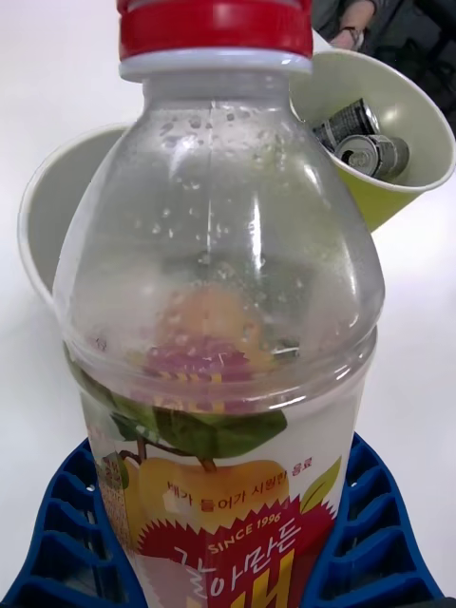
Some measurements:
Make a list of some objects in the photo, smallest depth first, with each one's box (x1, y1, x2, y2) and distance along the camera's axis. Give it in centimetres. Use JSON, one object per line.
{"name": "black beverage can", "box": [334, 135, 409, 180], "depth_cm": 40.6}
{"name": "yellow-green bin", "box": [291, 49, 456, 231], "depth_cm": 44.7}
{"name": "black beverage can", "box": [314, 99, 380, 152], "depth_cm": 44.9}

